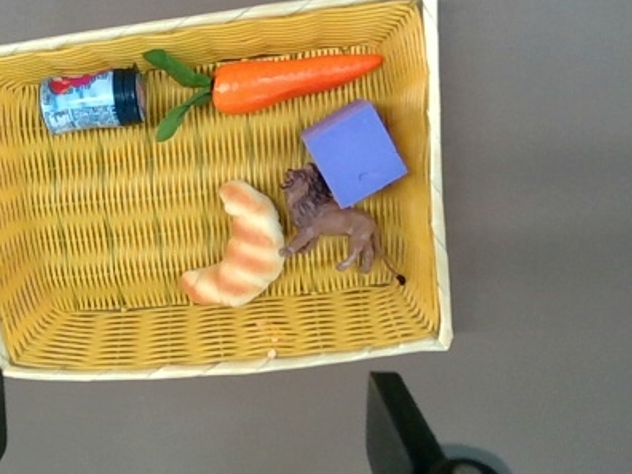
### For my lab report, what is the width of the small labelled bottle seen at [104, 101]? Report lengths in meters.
0.041 m

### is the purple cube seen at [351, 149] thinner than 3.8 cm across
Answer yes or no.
no

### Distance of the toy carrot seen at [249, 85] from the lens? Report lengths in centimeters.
49.7 cm

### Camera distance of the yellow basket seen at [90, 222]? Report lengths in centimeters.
56.5 cm

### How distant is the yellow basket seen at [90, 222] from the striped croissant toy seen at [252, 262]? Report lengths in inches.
6.1 in

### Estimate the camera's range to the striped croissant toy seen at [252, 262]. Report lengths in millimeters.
526 mm

